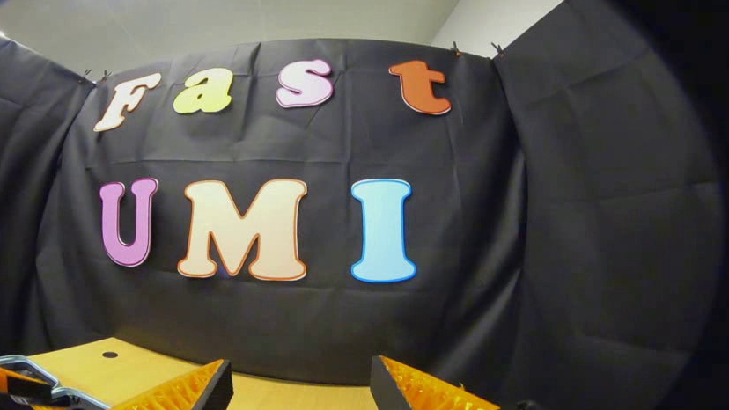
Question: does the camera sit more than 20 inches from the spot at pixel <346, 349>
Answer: Yes.

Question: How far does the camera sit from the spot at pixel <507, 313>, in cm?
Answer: 73.4 centimeters.

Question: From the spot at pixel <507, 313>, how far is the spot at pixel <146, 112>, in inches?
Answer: 58.3 inches.

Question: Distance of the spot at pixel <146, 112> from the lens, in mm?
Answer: 781 millimeters.

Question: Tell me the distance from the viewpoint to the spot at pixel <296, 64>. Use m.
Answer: 0.901 meters.

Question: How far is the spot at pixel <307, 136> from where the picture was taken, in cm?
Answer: 82.2 centimeters.

